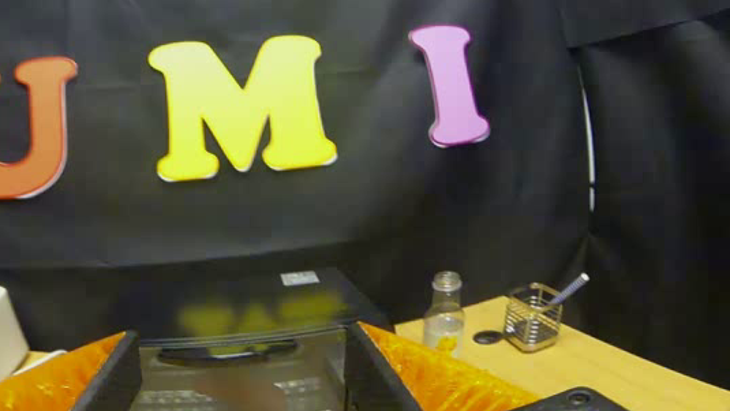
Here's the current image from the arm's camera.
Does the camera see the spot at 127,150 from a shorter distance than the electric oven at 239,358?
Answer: No.
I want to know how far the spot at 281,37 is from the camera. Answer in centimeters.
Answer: 79.8 cm.
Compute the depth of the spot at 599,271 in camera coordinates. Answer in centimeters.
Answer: 102.9 cm.
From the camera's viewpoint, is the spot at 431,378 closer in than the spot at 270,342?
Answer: Yes.
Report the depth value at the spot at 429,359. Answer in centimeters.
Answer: 12.7 cm.
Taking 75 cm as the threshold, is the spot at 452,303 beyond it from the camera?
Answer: No.
